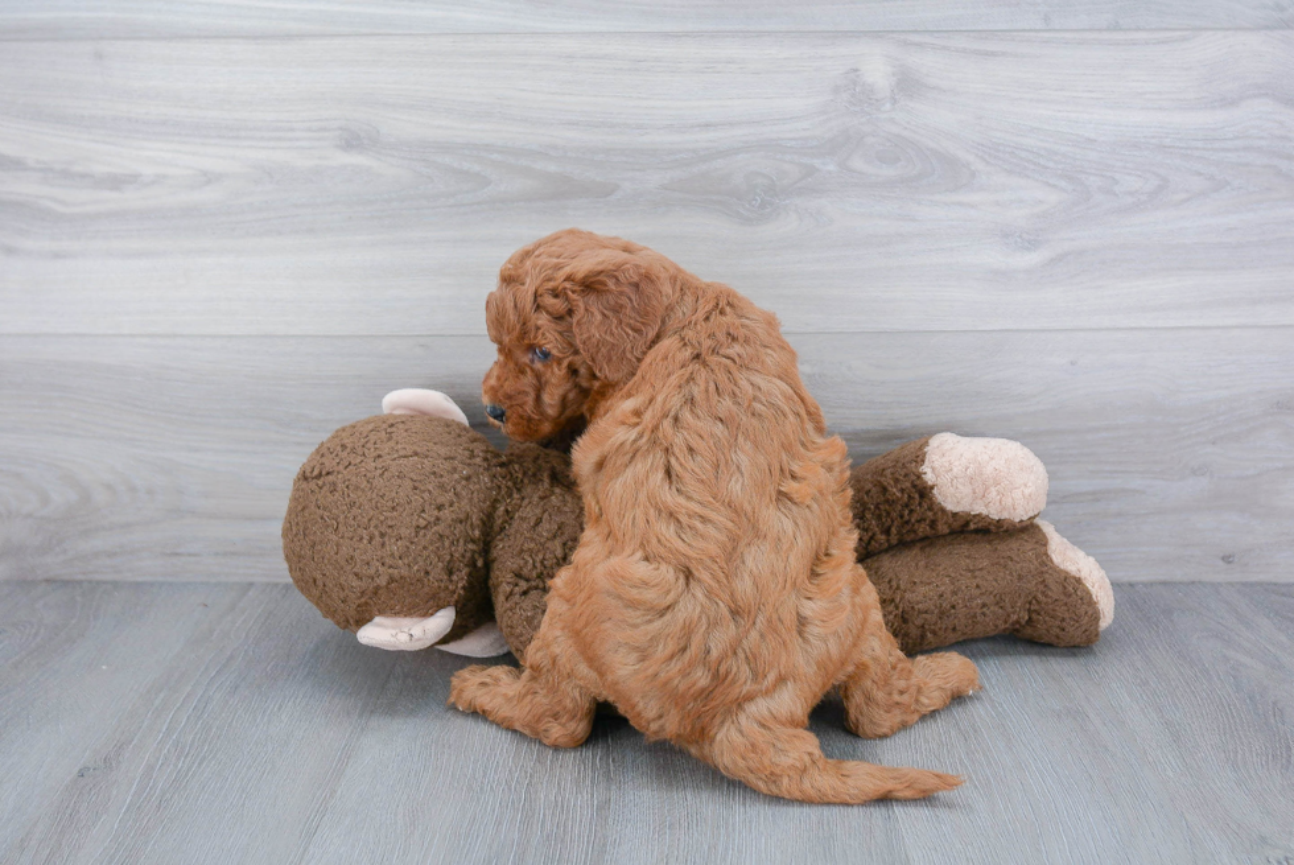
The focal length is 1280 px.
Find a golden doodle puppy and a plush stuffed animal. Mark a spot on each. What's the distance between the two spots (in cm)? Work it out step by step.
Golden doodle puppy: pixel (692, 531), depth ≈ 60.3 cm
Plush stuffed animal: pixel (520, 522), depth ≈ 70.2 cm
Offset in the image plane ≈ 9.1 cm
Depth offset = 70.2 - 60.3 = 9.9 cm
Distance = √(offset in the image plane² + depth offset²) = √(9.1² + 9.9²) = 13.4 cm
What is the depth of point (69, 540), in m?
0.854
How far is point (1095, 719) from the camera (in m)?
0.692
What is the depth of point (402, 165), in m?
0.758
